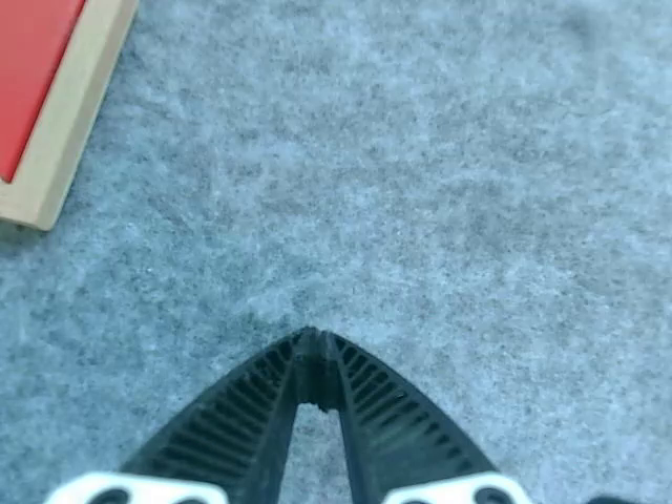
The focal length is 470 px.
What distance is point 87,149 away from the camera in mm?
143

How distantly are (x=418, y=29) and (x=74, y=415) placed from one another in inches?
6.01

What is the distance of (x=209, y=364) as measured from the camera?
5.25 inches

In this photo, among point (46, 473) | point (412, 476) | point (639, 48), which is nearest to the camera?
point (412, 476)

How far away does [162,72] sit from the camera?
14.7 centimetres

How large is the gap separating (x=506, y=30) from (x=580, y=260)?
0.077m

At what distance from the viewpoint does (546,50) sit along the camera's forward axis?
152 millimetres

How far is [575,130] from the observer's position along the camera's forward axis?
147 millimetres

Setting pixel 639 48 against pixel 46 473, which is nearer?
pixel 46 473

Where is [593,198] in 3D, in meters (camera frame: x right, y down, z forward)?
(0.074, -0.016, 0.144)

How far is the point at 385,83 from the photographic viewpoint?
148 mm

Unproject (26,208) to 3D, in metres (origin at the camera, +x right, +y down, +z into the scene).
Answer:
(-0.088, -0.012, 0.130)

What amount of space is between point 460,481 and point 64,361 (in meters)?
0.112

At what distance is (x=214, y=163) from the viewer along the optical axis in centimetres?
14.3

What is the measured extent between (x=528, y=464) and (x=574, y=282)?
53 millimetres

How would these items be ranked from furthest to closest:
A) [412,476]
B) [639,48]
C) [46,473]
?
[639,48], [46,473], [412,476]

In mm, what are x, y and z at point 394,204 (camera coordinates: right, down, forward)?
(14, -15, 142)

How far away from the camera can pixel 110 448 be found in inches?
5.07

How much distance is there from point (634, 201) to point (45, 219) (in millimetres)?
172

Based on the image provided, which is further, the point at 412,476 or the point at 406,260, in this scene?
the point at 406,260

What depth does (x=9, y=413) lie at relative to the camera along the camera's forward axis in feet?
0.424

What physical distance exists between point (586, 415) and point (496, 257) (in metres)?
0.051

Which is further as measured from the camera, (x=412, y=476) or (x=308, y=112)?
(x=308, y=112)
